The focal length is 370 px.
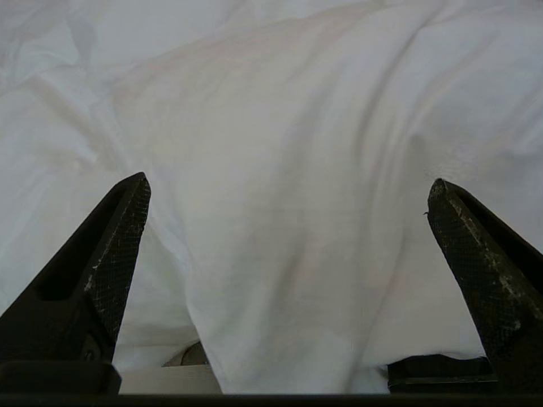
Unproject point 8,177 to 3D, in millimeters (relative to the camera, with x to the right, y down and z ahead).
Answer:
(-329, -32, 440)

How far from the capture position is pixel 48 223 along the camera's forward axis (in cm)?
39.2

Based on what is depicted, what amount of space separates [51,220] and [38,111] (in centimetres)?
18.2

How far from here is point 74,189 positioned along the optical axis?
0.40 meters

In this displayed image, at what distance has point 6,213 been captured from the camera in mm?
417

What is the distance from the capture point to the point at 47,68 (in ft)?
1.69

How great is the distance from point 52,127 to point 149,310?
0.907 feet

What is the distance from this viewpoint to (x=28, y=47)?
1.862 ft

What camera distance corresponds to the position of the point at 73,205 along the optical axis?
387 millimetres

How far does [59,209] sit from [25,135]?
147 mm

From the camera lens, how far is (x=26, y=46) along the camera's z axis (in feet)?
1.88

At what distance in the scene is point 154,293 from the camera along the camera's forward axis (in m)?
0.35

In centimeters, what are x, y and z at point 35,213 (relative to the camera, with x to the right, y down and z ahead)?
(-26.9, 1.2, 40.2)

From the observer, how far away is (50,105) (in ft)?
1.55

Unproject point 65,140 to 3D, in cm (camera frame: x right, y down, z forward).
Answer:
(-25.5, -7.8, 44.0)
